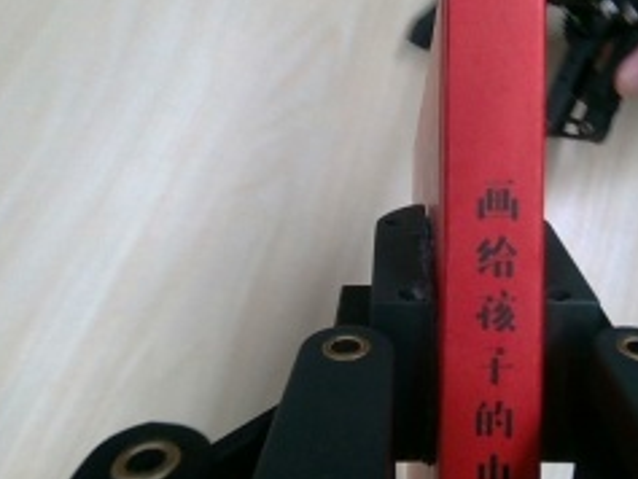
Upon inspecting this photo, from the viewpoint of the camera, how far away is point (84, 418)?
29.0 centimetres

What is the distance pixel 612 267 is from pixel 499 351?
0.26 metres

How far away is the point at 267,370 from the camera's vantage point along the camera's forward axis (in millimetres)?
292

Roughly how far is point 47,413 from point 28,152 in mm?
138

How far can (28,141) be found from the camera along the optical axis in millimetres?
338

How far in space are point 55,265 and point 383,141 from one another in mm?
181

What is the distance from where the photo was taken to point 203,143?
0.33m

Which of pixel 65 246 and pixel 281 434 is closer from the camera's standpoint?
pixel 281 434

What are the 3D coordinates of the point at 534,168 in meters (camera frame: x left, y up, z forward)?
(-0.026, 0.009, 0.067)

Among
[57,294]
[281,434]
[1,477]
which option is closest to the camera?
[281,434]

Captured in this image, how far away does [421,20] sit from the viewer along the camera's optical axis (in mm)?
324

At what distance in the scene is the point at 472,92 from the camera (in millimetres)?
68

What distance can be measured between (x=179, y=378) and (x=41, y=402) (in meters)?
0.06

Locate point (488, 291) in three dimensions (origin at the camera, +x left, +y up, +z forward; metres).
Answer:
(-0.021, -0.006, 0.069)

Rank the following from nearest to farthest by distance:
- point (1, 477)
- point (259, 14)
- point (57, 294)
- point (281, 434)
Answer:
point (281, 434) < point (1, 477) < point (57, 294) < point (259, 14)

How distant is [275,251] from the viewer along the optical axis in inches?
12.24

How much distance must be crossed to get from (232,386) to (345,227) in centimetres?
9.6

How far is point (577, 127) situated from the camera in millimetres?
271

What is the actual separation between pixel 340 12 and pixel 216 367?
22.0 centimetres

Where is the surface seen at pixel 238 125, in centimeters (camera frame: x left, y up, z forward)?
(4.4, 6.4, 33.5)

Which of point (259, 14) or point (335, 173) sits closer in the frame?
point (335, 173)

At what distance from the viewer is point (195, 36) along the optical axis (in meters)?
0.35
